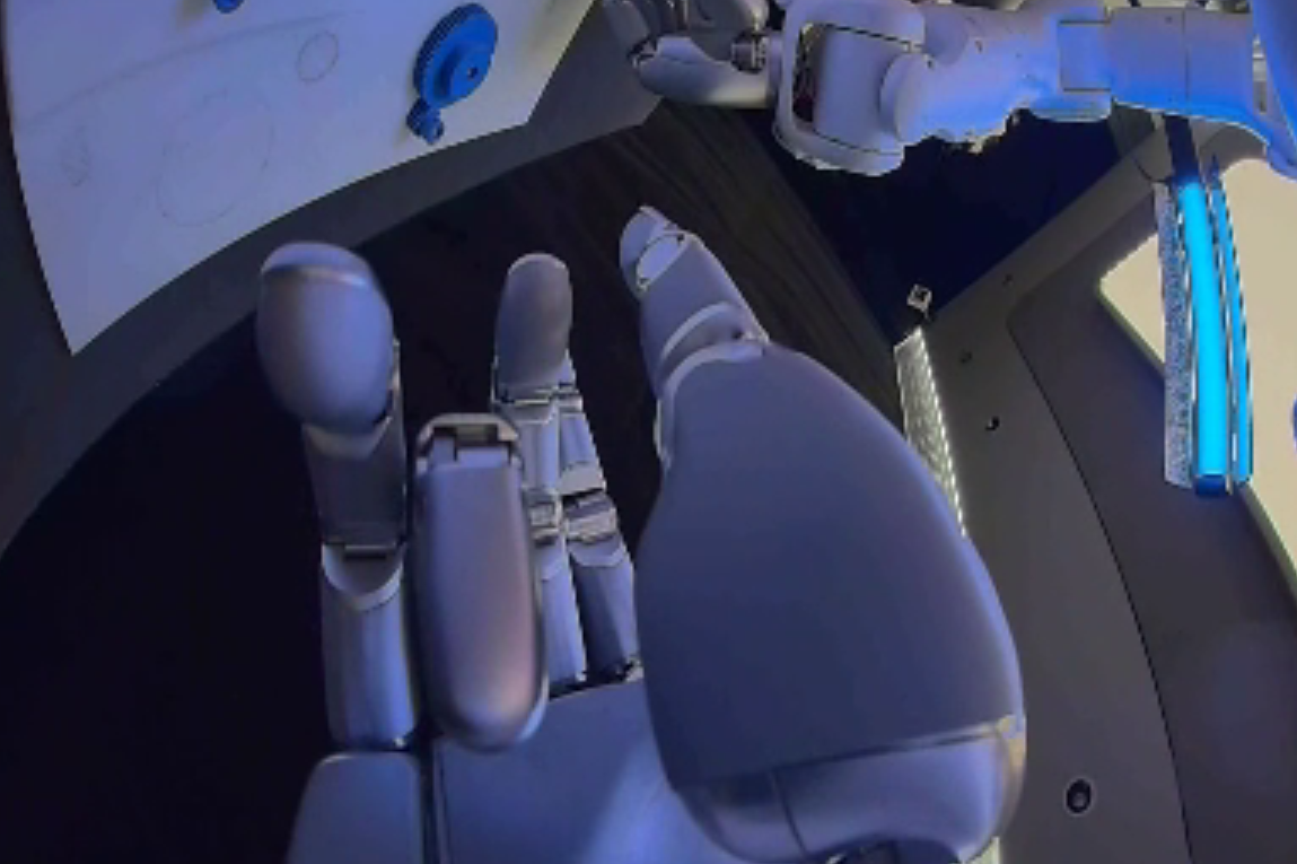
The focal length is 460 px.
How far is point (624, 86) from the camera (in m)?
0.60
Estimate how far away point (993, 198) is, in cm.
239.9
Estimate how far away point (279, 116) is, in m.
0.16
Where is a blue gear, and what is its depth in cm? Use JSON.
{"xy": [458, 49], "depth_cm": 22.8}
